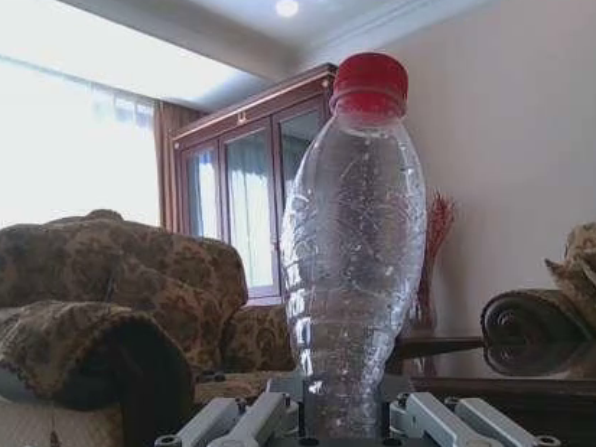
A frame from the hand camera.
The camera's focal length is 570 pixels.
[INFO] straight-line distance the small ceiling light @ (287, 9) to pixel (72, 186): 1.77 metres
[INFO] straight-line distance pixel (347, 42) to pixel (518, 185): 1.55 metres
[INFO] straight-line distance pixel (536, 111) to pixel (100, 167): 2.75 metres
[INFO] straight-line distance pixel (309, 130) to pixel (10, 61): 1.89 metres
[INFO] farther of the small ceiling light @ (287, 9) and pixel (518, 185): The small ceiling light @ (287, 9)
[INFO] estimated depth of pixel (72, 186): 3.71 metres
